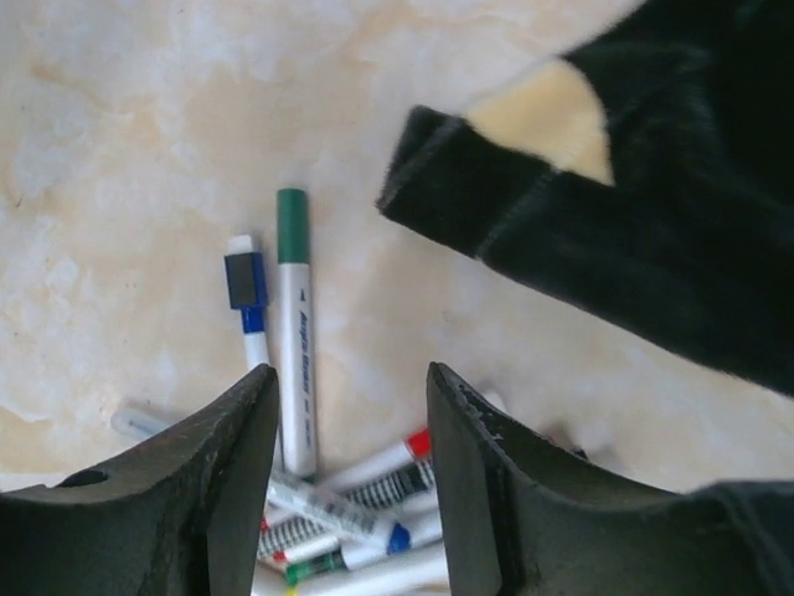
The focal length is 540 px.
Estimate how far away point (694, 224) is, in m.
0.168
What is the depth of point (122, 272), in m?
0.237
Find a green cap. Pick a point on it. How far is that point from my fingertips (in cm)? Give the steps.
Where the fingertips would meet: at (352, 376), depth ≈ 14.9 cm
Green cap: at (294, 236), depth ≈ 21.9 cm
Ahead = object depth - fingertip depth = 21.9 - 14.9 = 7.0 cm
Right of the fingertips ≈ -2.5 cm
Down from the fingertips ≈ -4.7 cm
Distance = √(ahead² + right² + down²) = √(7.0² + (-2.5)² + (-4.7)²) = 8.8 cm
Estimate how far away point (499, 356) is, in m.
0.215
